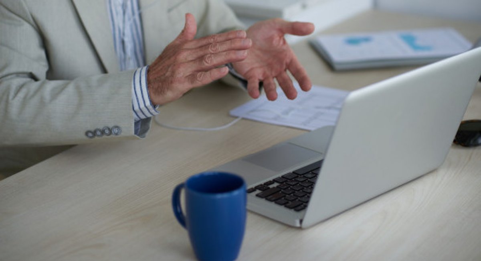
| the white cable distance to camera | 148cm |
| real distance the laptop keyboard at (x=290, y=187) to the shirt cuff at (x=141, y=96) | 29cm |
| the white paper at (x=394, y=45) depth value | 187cm |
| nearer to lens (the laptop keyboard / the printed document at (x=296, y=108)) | the laptop keyboard |
